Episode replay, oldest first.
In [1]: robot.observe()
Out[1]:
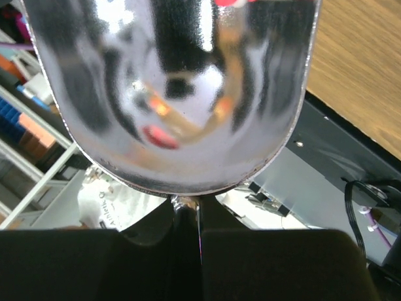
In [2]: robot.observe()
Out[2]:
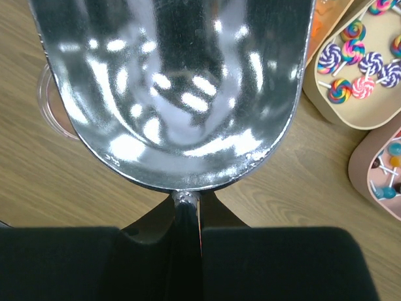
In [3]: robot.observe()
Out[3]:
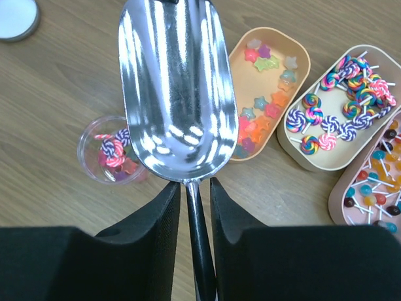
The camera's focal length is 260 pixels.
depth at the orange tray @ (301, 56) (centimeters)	34.9
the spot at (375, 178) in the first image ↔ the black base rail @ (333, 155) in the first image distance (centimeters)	5.0
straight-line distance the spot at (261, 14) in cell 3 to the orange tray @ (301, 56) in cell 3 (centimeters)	10.6
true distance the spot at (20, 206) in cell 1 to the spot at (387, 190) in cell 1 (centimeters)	207.5
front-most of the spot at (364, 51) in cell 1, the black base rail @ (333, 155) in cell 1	spot at (364, 51) in cell 1
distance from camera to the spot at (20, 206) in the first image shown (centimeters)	174.4
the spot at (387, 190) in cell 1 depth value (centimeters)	27.6
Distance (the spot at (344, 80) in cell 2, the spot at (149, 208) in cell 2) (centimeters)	26.1
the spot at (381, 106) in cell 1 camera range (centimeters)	18.6
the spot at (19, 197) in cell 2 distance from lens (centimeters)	29.5
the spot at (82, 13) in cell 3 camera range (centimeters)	39.4
